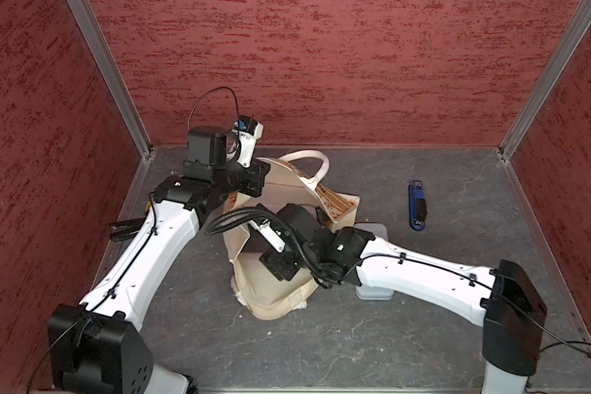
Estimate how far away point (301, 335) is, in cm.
85.8
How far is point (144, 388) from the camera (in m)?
0.47
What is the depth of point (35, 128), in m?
0.77
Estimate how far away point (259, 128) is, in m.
0.73
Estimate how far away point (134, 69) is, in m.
1.05
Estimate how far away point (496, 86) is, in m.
1.09
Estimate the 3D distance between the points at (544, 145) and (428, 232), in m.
0.44
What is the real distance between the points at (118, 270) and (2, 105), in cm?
46.7
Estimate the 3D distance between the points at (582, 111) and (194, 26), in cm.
98.4
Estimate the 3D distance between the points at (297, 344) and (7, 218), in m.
0.62
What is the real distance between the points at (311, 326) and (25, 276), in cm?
59.4
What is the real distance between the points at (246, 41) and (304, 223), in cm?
58.0
